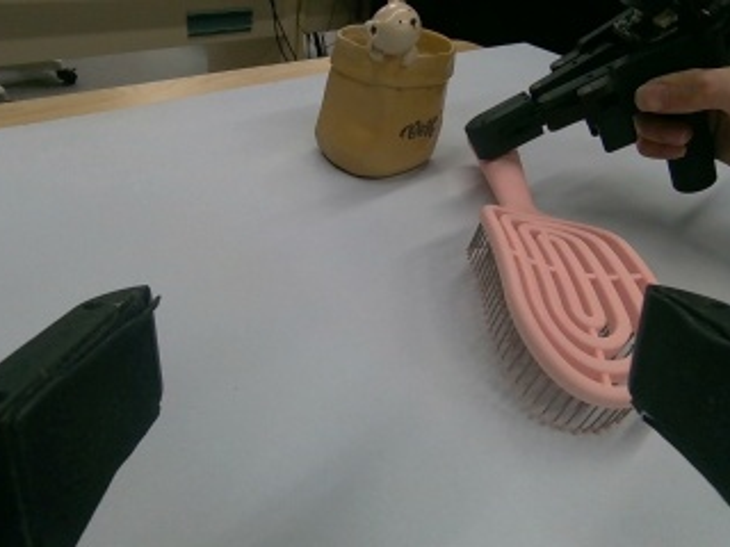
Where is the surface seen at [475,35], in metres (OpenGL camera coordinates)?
(0.328, 0.712, -1.488)

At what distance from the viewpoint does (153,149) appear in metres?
0.317

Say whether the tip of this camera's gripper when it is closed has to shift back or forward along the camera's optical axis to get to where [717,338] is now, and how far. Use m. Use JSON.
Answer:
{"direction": "back", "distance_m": 0.039}

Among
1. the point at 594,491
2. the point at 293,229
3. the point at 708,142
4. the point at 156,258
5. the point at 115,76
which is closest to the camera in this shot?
the point at 594,491

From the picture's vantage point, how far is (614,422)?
19.5 cm

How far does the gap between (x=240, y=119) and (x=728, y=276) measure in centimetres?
33.4

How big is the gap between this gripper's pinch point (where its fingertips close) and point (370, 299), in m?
0.119

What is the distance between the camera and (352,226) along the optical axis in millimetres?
278

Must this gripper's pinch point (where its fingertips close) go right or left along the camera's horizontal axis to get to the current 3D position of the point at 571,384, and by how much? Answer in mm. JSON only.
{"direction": "right", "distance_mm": 68}

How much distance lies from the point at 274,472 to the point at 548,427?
0.104 metres

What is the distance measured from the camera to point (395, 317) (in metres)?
0.225

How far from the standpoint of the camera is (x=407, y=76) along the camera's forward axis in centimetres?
28.3

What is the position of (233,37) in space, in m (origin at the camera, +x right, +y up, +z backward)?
(-0.405, 0.728, -1.503)

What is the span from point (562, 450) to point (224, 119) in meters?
0.312

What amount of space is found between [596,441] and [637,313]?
5.3 centimetres

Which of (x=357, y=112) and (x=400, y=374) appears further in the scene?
(x=357, y=112)

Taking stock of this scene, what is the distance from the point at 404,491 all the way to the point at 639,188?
306 millimetres

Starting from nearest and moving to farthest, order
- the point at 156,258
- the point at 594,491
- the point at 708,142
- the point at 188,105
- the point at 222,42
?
the point at 594,491, the point at 156,258, the point at 708,142, the point at 188,105, the point at 222,42

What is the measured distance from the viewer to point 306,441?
171 mm

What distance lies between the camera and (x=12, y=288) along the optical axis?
0.205 meters

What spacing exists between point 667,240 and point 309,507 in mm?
275

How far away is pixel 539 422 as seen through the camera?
0.191 meters

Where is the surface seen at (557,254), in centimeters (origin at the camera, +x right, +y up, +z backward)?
(8.6, 0.9, -22.5)

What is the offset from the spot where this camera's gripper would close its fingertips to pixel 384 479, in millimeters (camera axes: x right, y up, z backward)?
(2, -61, -50)

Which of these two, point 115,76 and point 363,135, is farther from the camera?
point 115,76

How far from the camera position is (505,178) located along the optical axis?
294 mm

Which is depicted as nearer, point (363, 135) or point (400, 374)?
point (400, 374)
